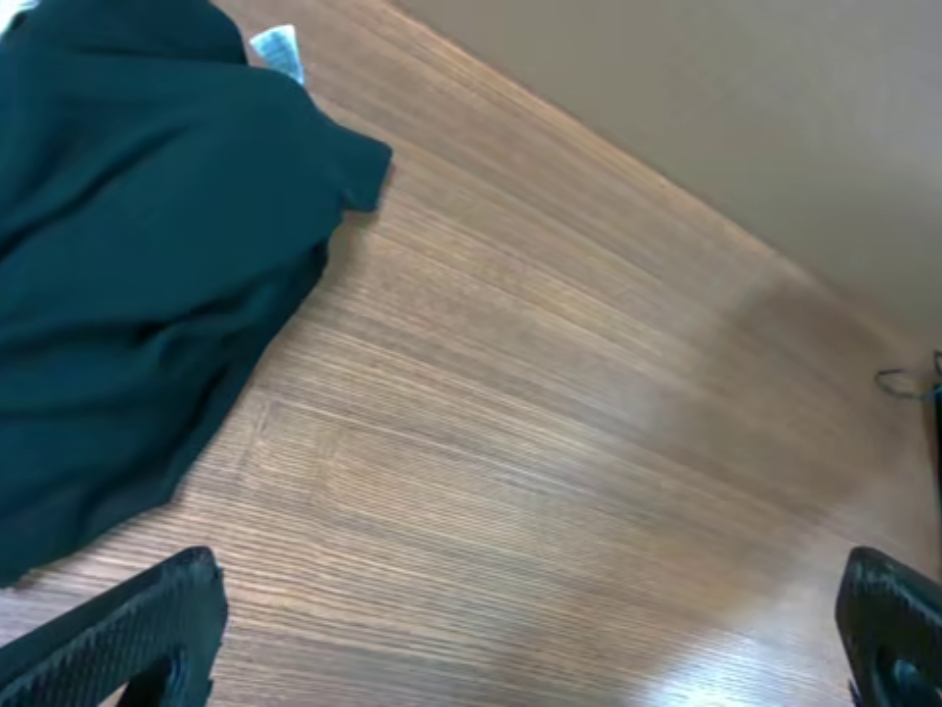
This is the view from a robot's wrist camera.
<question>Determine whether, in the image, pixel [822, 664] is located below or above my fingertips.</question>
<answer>In the image, pixel [822, 664] is below the fingertips.</answer>
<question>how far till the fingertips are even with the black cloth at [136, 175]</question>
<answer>Only counting the approach direction, the black cloth at [136, 175] is forward of the fingertip plane by 19.0 centimetres.</answer>
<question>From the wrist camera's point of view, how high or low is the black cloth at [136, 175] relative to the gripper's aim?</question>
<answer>In the wrist view, the vertical jog that puts the tool tip in line with the black cloth at [136, 175] is 2.5 centimetres up.</answer>
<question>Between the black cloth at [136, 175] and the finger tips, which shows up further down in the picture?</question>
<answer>In the picture, the finger tips appear further down.</answer>
